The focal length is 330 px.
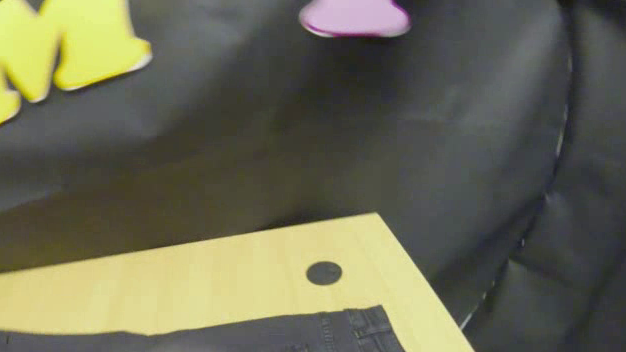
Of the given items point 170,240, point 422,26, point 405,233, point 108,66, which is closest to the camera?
point 108,66

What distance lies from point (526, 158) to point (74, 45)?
2.610 ft

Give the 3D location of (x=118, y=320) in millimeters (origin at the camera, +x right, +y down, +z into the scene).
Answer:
(-292, 224, 365)

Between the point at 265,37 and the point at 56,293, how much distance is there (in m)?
0.600

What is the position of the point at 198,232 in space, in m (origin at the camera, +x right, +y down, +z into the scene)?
(-0.207, 0.109, 0.546)

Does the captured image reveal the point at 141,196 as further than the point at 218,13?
Yes

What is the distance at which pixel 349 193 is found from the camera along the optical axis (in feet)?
1.921

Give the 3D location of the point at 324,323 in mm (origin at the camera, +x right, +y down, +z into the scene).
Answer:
(15, 195, 340)

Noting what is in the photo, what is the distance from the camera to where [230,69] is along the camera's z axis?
0.410 m

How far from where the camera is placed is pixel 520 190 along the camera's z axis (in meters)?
0.561

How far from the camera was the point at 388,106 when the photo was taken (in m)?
0.515

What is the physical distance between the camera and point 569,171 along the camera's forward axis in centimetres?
51.5

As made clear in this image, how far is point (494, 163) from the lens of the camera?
1.814ft

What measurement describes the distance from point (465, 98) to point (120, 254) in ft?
2.371

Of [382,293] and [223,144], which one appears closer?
[382,293]

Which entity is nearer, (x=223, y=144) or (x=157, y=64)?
(x=157, y=64)

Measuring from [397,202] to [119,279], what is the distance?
541mm

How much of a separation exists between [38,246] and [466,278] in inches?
37.63

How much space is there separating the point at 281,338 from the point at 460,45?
0.584 meters

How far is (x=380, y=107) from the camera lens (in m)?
0.513

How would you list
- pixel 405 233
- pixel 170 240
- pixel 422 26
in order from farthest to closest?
pixel 405 233 → pixel 170 240 → pixel 422 26

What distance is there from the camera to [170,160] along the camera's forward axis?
0.448 meters

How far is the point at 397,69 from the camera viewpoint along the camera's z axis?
0.485 metres
